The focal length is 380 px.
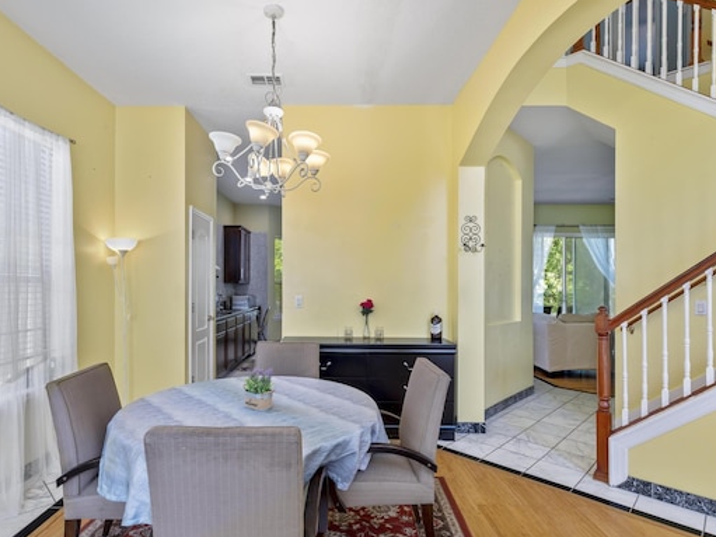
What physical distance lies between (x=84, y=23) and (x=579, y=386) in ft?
20.6

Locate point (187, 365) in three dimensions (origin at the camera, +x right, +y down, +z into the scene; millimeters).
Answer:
(-1683, 949, 3613)

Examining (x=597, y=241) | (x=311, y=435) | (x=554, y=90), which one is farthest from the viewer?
(x=597, y=241)

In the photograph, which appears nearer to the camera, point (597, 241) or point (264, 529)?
point (264, 529)

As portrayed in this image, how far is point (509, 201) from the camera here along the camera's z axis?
4.41 meters

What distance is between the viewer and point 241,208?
785cm

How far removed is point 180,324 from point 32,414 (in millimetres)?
1344

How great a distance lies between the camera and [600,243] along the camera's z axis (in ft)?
25.1

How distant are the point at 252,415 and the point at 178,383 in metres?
2.25

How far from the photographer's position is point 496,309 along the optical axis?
4.21m

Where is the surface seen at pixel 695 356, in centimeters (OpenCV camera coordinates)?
(252, 67, 306)

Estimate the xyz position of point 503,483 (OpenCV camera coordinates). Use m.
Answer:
(1.00, 1.49, 2.70)

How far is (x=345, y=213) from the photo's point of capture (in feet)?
12.4

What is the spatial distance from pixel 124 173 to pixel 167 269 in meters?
1.03

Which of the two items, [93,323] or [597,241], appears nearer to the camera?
[93,323]

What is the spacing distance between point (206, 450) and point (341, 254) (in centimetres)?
278

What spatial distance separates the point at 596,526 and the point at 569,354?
3.66 m

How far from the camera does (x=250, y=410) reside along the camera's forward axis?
182cm

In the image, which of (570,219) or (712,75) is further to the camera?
(570,219)

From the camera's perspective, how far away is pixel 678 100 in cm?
327

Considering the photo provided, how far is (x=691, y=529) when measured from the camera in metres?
2.25

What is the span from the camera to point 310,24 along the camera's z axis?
2516 mm

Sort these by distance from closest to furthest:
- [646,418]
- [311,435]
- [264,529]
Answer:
[264,529] < [311,435] < [646,418]
